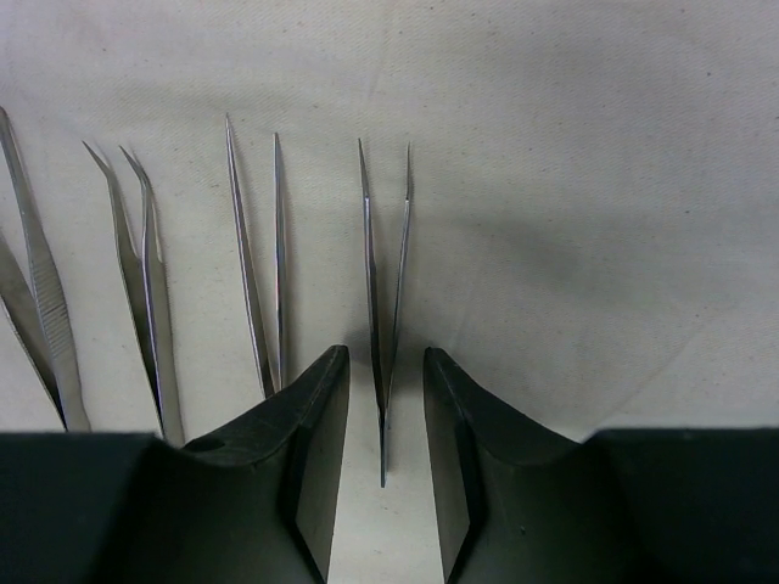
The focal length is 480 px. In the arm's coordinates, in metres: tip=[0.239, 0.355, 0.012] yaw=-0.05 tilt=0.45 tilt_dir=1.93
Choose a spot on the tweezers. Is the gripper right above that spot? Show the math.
Tweezers: at (37, 313)
Going straight down, the gripper lands at: (378, 348)
Offset right in the image ~ -0.124 m
Offset up in the image ~ 0.001 m
Image right, in the arm's axes = (cos(yaw), sin(yaw)) = (cos(-0.05), sin(-0.05)) = (0.999, -0.050)
Image up, in the arm's axes = (-sin(yaw), cos(yaw)) = (0.050, 0.999)
Move = offset right * image right + offset up * image up = -0.124 * (0.999, -0.050) + 0.001 * (0.050, 0.999) = (-0.124, 0.007) m
Goal = tip + move = (0.239, 0.355) + (-0.124, 0.007) = (0.115, 0.362) m
Distance to move = sqrt((-0.124)**2 + 0.007**2) = 0.124 m
Lined up (within 0.02 m)? 0.124 >= 0.02, so no
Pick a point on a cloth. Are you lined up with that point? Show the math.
Cloth: at (593, 254)
Going straight down, the gripper lands at: (378, 348)
Offset right in the image ~ 0.058 m
Offset up in the image ~ 0.036 m
Image right, in the arm's axes = (cos(yaw), sin(yaw)) = (cos(-0.05), sin(-0.05)) = (0.999, -0.050)
Image up, in the arm's axes = (-sin(yaw), cos(yaw)) = (0.050, 0.999)
Move = offset right * image right + offset up * image up = 0.058 * (0.999, -0.050) + 0.036 * (0.050, 0.999) = (0.060, 0.033) m
Goal = tip + move = (0.239, 0.355) + (0.060, 0.033) = (0.299, 0.388) m
Distance to move = sqrt(0.060**2 + 0.033**2) = 0.068 m
Lined up (within 0.02 m)? 0.068 >= 0.02, so no
